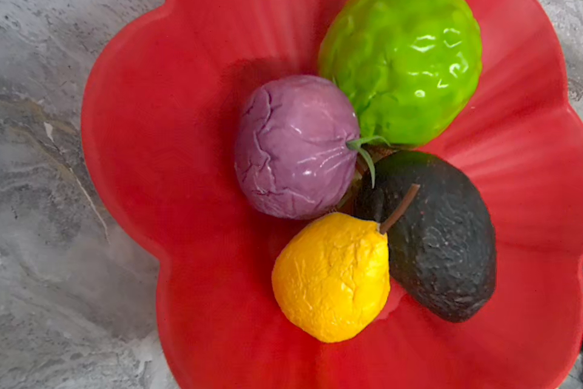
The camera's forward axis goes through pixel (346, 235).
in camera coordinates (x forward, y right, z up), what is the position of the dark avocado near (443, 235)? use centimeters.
(18.3, 4.8, 0.6)

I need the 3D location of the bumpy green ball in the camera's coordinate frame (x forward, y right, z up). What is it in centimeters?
(16.9, 2.7, 8.1)

